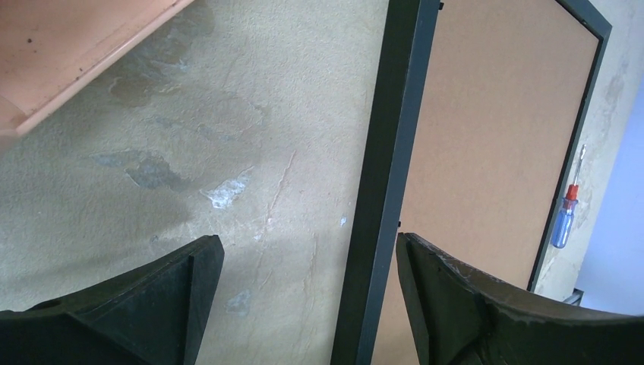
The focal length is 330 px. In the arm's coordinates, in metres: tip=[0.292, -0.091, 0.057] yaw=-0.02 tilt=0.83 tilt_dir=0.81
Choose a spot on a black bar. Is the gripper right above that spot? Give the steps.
Black bar: pixel (410, 24)
Where the gripper would land: (262, 212)
Gap right in the picture: about 0.088 m
Gap up in the picture: about 0.105 m
Picture right, in the arm's axes = (cos(yaw), sin(yaw)) = (cos(-0.02), sin(-0.02)) = (1.000, -0.020)
Picture up, in the arm's axes = (-sin(yaw), cos(yaw)) = (0.020, 1.000)
Move = gap right * picture right + gap up * picture up = 0.088 * (1.000, -0.020) + 0.105 * (0.020, 1.000) = (0.090, 0.103) m
Target = tip + move = (0.292, -0.091) + (0.090, 0.103) = (0.382, 0.012) m
Distance to move = sqrt(0.090^2 + 0.103^2) = 0.137 m
Lined up (within 0.02 m)? 0.137 >= 0.02, so no
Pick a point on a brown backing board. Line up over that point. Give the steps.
Brown backing board: pixel (512, 49)
Where the gripper would land: (262, 212)
Gap right in the picture: about 0.229 m
Gap up in the picture: about 0.106 m
Picture right, in the arm's axes = (cos(yaw), sin(yaw)) = (cos(-0.02), sin(-0.02)) = (1.000, -0.020)
Picture up, in the arm's axes = (-sin(yaw), cos(yaw)) = (0.020, 1.000)
Move = gap right * picture right + gap up * picture up = 0.229 * (1.000, -0.020) + 0.106 * (0.020, 1.000) = (0.231, 0.101) m
Target = tip + move = (0.292, -0.091) + (0.231, 0.101) = (0.523, 0.010) m
Distance to move = sqrt(0.231^2 + 0.101^2) = 0.252 m
Lined up before the move (within 0.02 m)? 0.252 >= 0.02, so no
